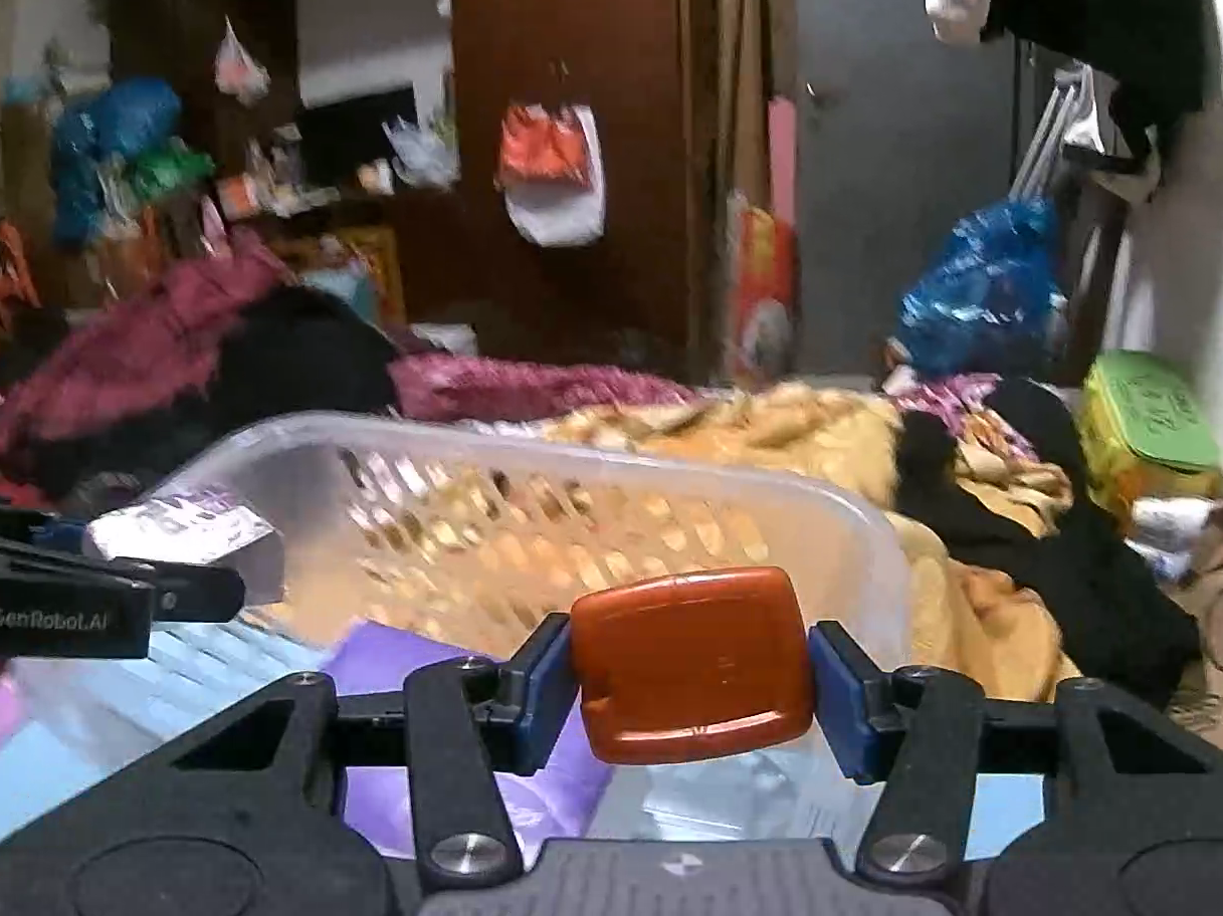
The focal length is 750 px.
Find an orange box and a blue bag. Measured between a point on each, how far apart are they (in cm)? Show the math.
Orange box: at (693, 666), depth ≈ 12.9 cm
Blue bag: at (984, 308), depth ≈ 134.7 cm
Difference in the image plane ≈ 64.2 cm
Depth difference = 134.7 - 12.9 = 121.8 cm
Straight-line distance = √(difference in the image plane² + depth difference²) = √(64.2² + 121.8²) = 137.7 cm
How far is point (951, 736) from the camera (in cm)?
8.1
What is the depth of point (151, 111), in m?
2.125
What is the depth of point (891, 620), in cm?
20.8
